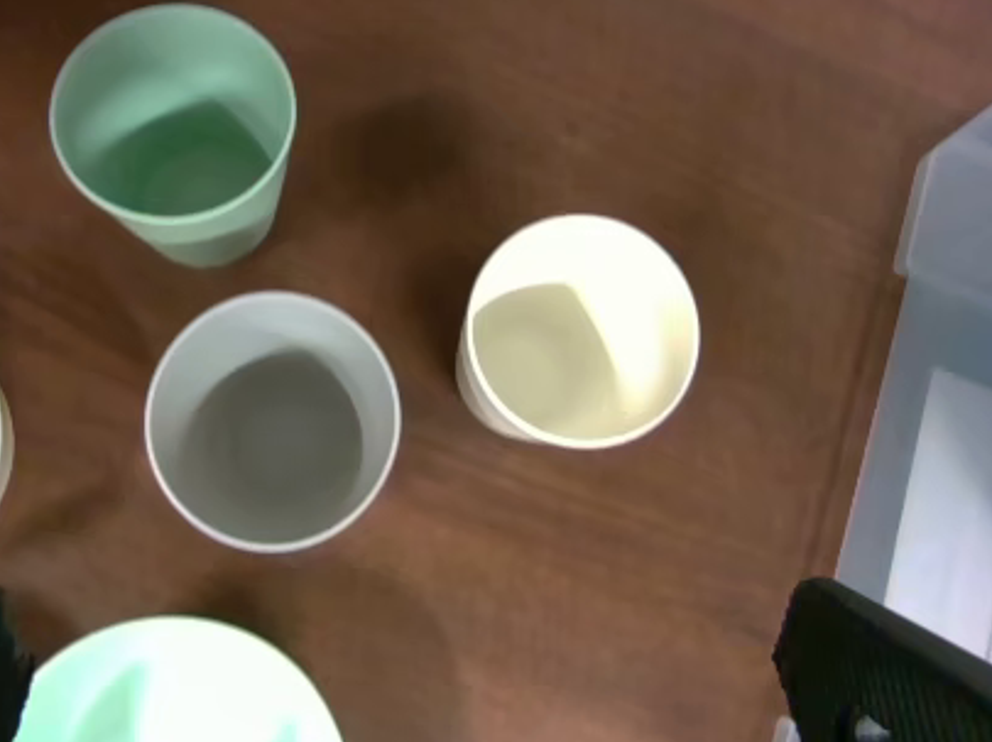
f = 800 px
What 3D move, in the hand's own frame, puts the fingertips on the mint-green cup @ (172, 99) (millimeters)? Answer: left: 91, up: 23, forward: 245
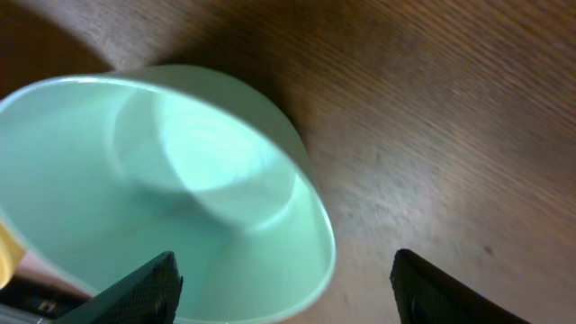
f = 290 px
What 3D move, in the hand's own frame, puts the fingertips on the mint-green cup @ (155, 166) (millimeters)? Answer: left: 64, up: 8, forward: 57
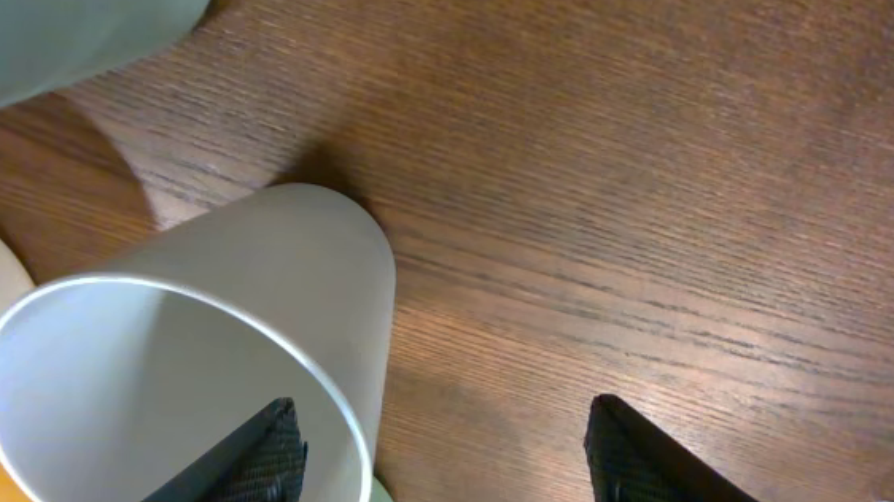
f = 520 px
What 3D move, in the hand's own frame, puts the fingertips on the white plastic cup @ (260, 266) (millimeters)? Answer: left: 36, up: 24, forward: 17
